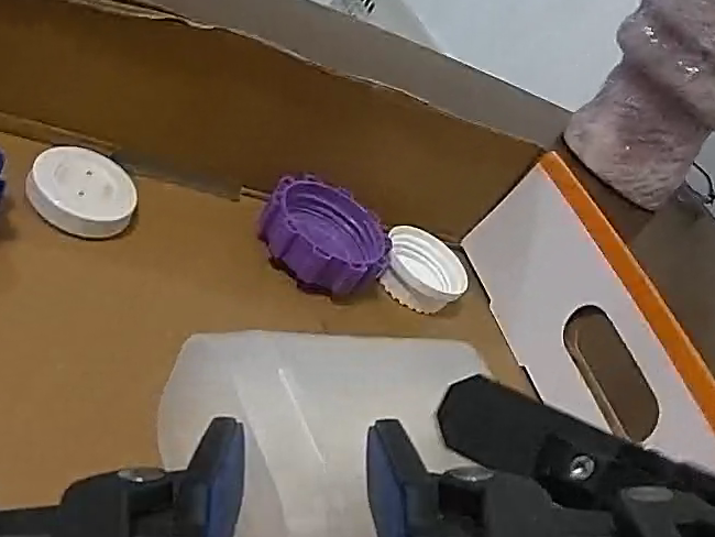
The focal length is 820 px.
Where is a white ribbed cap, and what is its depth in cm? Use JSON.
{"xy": [426, 269], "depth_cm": 34.7}
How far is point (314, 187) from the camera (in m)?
0.340
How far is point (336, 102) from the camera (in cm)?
33.0
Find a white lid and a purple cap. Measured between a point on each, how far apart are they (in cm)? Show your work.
White lid: pixel (81, 192), depth ≈ 27.9 cm
Purple cap: pixel (321, 236), depth ≈ 32.1 cm
Difference in the image plane ≈ 8.5 cm
Depth difference = 32.1 − 27.9 = 4.2 cm
Straight-line distance = √(difference in the image plane² + depth difference²) = √(8.5² + 4.2²) = 9.5 cm
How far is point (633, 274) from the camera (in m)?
0.322
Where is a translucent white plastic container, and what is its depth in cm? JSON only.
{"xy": [316, 450], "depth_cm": 14.7}
